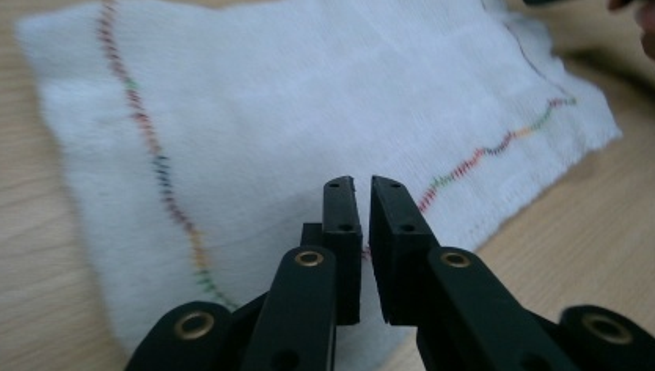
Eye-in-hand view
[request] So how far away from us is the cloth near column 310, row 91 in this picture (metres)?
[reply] 0.15 m
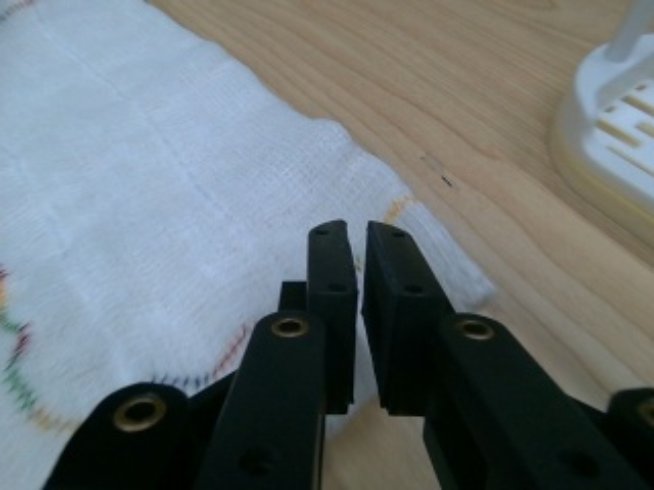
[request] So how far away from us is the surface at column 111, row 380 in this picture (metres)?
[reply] 0.12 m
